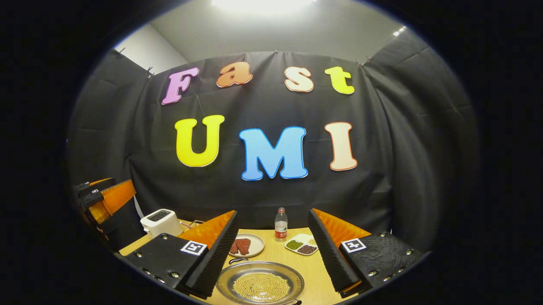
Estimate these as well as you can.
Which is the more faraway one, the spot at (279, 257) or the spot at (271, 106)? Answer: the spot at (271, 106)
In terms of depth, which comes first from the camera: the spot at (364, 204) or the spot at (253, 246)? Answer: the spot at (253, 246)
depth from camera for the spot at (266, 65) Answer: 30.2 inches
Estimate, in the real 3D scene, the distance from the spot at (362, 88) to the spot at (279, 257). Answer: 49.3 inches
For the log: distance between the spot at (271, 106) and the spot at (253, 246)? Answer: 33.0 inches
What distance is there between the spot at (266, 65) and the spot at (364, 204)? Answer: 46.8 inches
